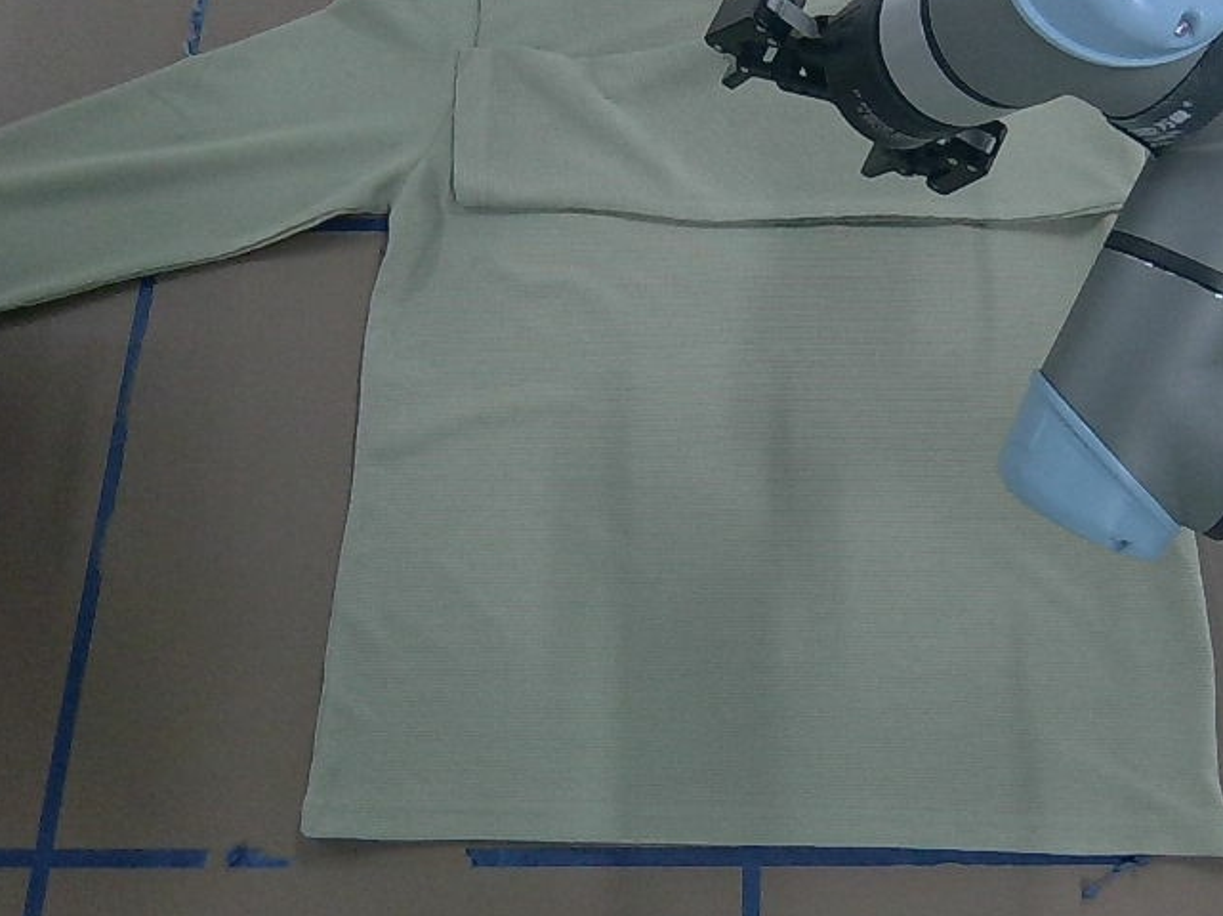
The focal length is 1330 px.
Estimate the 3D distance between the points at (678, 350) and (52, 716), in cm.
42.7
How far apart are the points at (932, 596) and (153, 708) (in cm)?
46.5
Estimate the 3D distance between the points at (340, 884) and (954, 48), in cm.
56.9
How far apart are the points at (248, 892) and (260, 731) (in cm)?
8.8
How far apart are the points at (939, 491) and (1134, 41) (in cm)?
43.2
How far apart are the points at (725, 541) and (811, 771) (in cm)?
14.4
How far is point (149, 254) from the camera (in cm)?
88.1
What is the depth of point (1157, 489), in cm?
50.0
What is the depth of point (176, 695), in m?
0.79
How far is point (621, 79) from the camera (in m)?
0.93
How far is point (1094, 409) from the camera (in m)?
0.50
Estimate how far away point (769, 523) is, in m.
0.82
